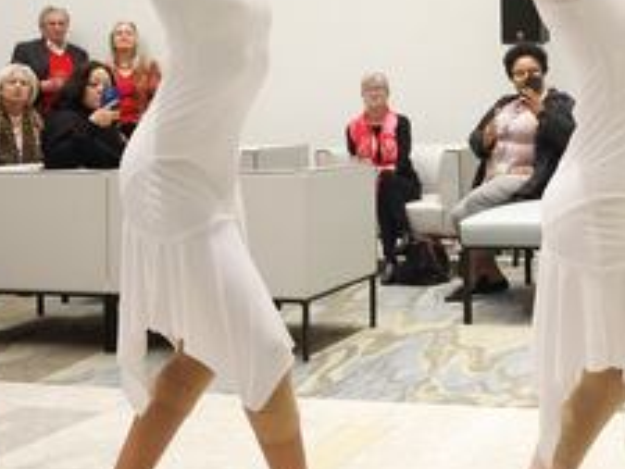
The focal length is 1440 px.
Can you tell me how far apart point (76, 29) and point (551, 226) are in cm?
760

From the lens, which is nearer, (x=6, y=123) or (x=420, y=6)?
(x=6, y=123)

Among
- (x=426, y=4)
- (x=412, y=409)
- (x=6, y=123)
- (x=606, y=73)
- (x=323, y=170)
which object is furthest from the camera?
(x=426, y=4)

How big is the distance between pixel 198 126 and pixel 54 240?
309 cm

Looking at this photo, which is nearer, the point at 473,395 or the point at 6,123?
the point at 473,395

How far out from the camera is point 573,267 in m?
2.60

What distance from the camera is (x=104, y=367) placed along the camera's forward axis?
523cm

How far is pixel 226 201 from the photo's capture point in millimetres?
2769

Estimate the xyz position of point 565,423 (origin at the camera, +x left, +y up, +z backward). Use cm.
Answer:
(-45, -34, -268)

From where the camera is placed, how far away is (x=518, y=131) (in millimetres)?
7149

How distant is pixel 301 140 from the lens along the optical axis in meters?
9.46

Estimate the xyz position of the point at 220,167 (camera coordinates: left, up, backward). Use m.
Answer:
(0.17, 0.13, -2.75)

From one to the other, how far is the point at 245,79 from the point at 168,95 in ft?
0.51

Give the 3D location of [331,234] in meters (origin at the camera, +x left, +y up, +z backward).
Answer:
(-0.07, 0.00, -5.66)

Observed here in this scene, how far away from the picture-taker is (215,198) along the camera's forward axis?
2.74 meters

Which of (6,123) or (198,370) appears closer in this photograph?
(198,370)

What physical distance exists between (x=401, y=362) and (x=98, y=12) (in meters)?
5.24

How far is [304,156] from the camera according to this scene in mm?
6149

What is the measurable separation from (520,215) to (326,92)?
3255 mm

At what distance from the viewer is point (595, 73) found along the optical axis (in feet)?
8.43

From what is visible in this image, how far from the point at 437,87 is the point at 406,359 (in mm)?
4054

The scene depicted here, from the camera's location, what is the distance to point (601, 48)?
101 inches

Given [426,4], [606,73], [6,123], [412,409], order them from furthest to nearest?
[426,4]
[6,123]
[412,409]
[606,73]
